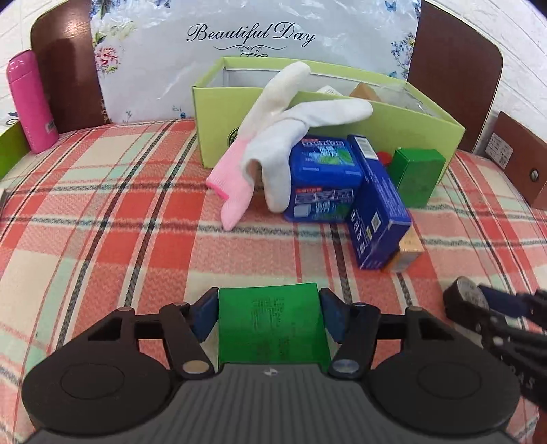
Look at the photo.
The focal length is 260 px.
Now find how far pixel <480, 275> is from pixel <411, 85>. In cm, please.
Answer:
Around 27.6 cm.
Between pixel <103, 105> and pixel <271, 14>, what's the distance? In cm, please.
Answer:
Around 29.9 cm.
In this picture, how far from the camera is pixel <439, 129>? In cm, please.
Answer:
Around 20.0 cm.
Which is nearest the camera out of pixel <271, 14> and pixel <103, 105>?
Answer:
Pixel <271, 14>.
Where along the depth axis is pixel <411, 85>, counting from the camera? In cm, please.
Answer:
Around 28.5 cm.
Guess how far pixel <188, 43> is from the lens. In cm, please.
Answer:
Around 26.6 cm.
